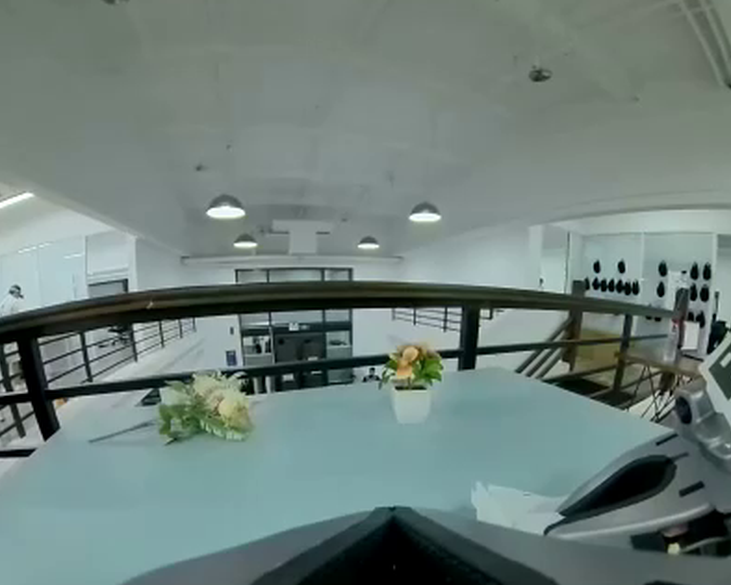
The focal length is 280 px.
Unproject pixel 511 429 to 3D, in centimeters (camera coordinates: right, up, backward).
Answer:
(25.3, -22.8, -40.4)

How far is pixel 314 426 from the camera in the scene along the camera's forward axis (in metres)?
0.442

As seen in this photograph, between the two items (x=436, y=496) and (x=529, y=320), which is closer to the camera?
(x=436, y=496)

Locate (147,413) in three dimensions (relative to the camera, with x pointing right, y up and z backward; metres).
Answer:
(-0.468, -0.226, -0.476)

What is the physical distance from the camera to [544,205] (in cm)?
352.2

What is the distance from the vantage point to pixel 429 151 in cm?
421.8

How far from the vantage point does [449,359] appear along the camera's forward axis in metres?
0.986

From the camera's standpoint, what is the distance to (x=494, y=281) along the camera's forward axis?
4.655 meters

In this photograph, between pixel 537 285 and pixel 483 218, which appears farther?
pixel 483 218

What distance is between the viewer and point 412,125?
3.710 metres

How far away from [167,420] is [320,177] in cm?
516.3

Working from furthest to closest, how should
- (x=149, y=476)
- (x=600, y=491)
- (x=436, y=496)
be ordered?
(x=149, y=476)
(x=436, y=496)
(x=600, y=491)

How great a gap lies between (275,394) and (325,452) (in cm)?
29.2

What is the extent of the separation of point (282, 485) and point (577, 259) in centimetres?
578.1

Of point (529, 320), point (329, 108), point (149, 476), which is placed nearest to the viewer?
point (149, 476)

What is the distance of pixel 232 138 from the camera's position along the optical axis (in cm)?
368.7

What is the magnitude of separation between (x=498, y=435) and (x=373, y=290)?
51.3 cm

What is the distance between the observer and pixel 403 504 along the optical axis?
238 mm

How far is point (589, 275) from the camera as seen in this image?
14.239 ft

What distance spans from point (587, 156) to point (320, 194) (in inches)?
171.48

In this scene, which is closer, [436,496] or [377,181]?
[436,496]

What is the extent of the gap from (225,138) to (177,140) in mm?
648

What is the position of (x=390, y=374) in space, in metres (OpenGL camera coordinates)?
(0.043, -0.141, -0.470)
